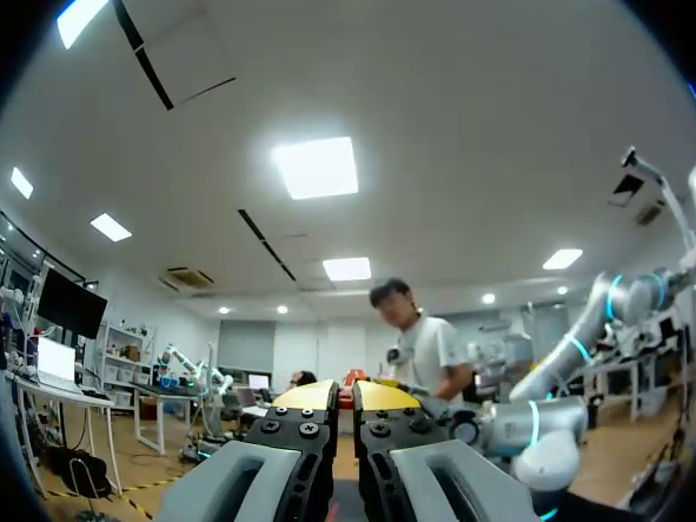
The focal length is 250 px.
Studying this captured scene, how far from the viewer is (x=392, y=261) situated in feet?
10.909

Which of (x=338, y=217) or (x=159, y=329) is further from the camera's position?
(x=159, y=329)

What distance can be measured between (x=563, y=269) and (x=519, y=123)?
3.907 m

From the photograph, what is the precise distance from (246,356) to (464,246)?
4.989 m

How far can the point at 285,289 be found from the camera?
163.48 inches

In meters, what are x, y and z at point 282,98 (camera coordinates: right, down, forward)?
(-0.418, -1.043, 1.308)

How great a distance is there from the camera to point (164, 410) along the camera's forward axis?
3.339 metres

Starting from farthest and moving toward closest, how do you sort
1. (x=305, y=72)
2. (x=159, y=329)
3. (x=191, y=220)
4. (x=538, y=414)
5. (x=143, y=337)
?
(x=159, y=329) → (x=143, y=337) → (x=191, y=220) → (x=305, y=72) → (x=538, y=414)

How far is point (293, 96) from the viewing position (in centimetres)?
130.3

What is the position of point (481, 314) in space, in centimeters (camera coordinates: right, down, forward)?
(303.8, 117.7, 503.3)

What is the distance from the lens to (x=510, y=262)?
3.374m

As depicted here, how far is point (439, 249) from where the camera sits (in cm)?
303.7

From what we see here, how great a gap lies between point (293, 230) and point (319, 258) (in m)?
0.678

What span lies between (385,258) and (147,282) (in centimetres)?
444.6

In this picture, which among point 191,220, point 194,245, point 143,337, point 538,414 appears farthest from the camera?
point 143,337

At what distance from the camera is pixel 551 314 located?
4.393m

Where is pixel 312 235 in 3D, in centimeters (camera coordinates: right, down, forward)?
(-39.1, -28.9, 274.8)

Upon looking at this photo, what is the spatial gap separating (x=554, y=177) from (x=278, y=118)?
2.540m

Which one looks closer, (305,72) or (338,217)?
(305,72)

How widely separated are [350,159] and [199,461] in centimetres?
324.8

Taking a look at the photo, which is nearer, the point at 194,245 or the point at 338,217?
the point at 338,217

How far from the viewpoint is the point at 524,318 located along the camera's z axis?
4655mm

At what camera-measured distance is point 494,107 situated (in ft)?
4.226
